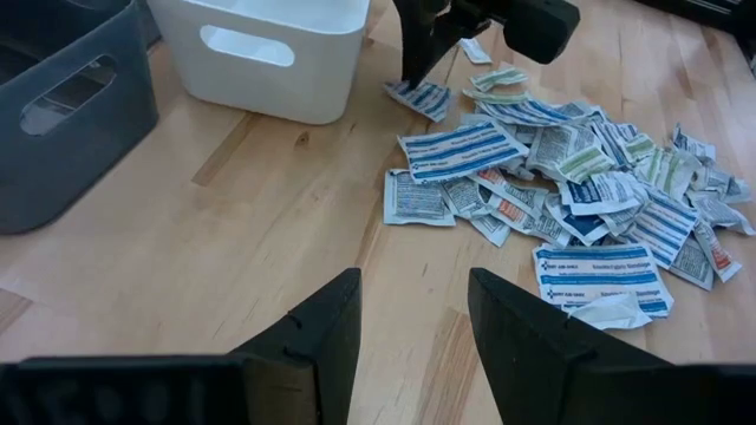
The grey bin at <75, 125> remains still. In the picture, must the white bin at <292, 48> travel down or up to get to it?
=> Down.
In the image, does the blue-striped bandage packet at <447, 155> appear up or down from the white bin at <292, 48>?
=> Down.
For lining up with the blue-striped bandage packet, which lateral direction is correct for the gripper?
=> Right.
